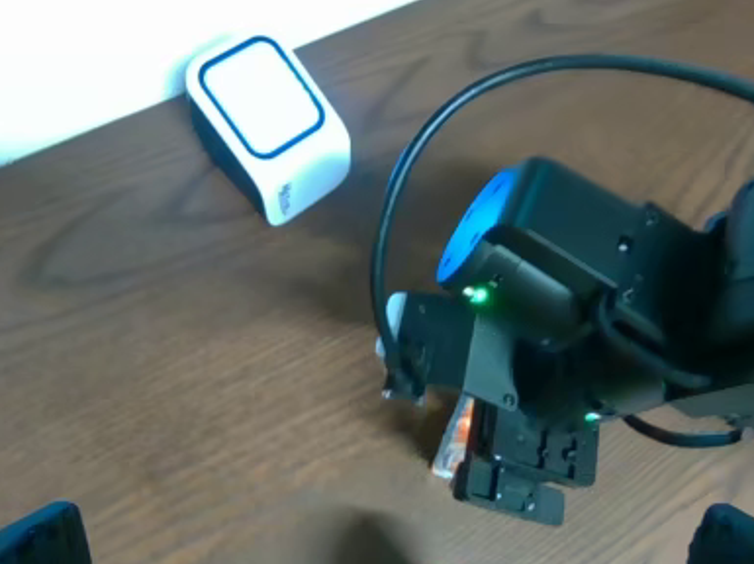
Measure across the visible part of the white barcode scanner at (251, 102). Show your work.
Actual size: about 13.6 cm
Opposite edges: (214, 49), (318, 198)
Apparent size = sqrt((318 - 214)^2 + (198 - 49)^2) = 182 px
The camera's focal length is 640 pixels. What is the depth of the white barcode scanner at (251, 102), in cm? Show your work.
Distance = focal length * actual size / apparent size = 640 * 13.6 / 182 = 47.8 cm
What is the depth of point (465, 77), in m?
0.622
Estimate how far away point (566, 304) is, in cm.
25.0
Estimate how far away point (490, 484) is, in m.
0.347
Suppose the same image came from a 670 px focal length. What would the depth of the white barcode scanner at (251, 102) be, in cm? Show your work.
Distance = focal length * actual size / apparent size = 670 * 13.6 / 182 = 50.1 cm
